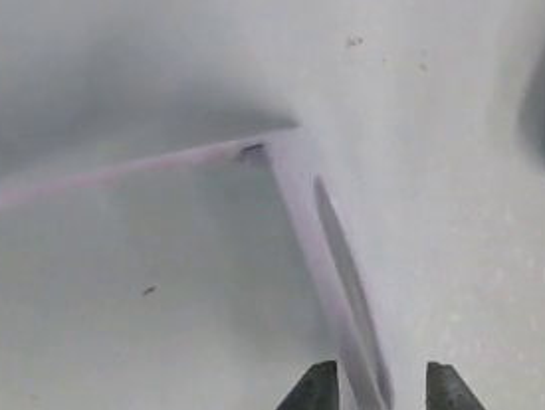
Need depth of the spot at [181, 226] from the camera.
Answer: 0.17 meters.
Is distance camera to the sunglasses @ [312, 232] smaller than 0.083 meters?
Answer: No.
Estimate how far from the lens the spot at [248, 367] is.
Answer: 0.18 meters.
Tell me the distance between the camera and the spot at [460, 117].
Answer: 0.17 meters.
Tell me the distance between the camera and the spot at [270, 365].
Answer: 0.18 meters.
How far is the spot at [218, 315] to the sunglasses @ [312, 232]?
Answer: 0.03 meters.
From this vantage point, how far off is the spot at [32, 185]?
Answer: 0.17 meters.
